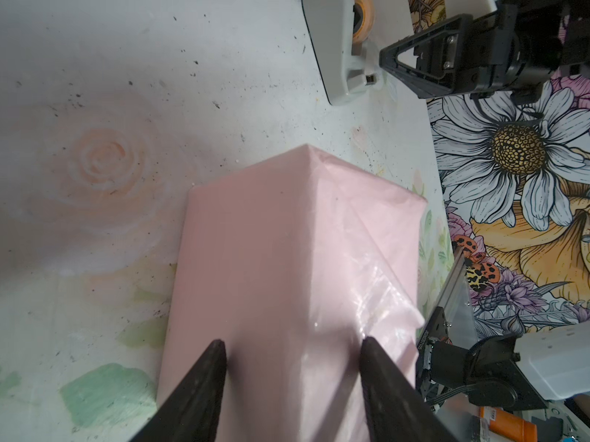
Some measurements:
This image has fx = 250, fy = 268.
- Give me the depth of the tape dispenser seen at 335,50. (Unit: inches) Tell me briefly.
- Looks like 10.3 in.
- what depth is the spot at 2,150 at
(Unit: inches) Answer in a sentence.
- It's 4.7 in away.
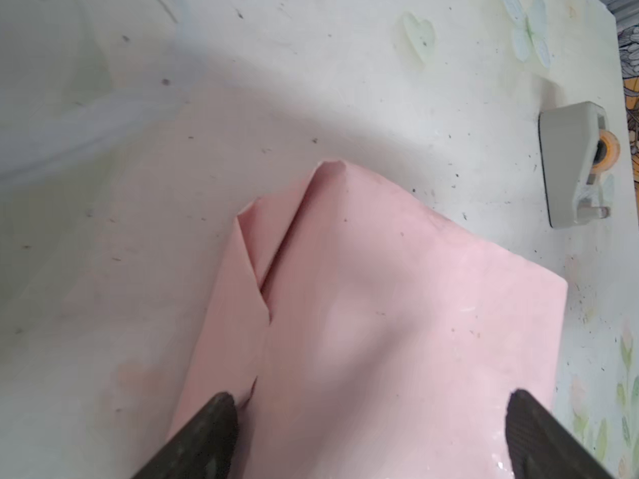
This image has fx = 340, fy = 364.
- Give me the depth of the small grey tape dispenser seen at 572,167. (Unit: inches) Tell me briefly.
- Looks like 12.0 in.
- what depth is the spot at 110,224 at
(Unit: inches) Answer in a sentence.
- It's 5.7 in away.
